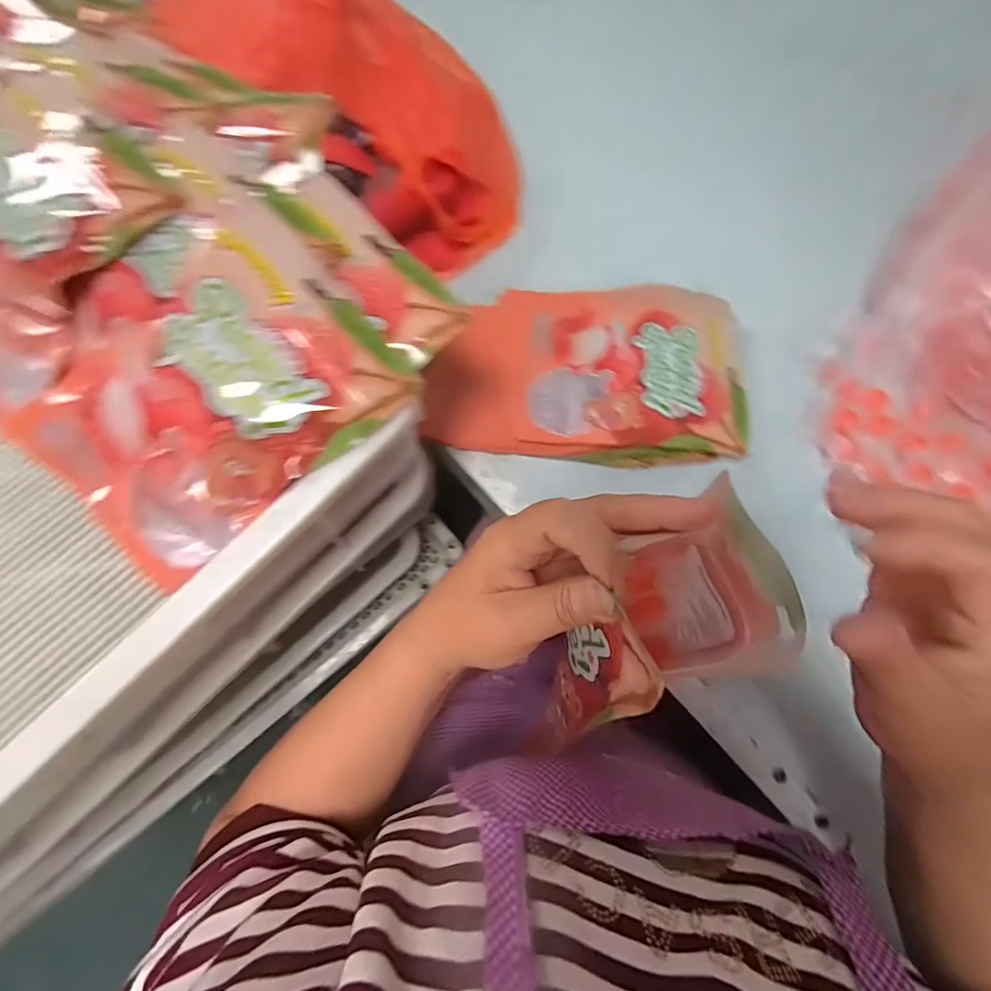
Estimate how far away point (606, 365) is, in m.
0.442
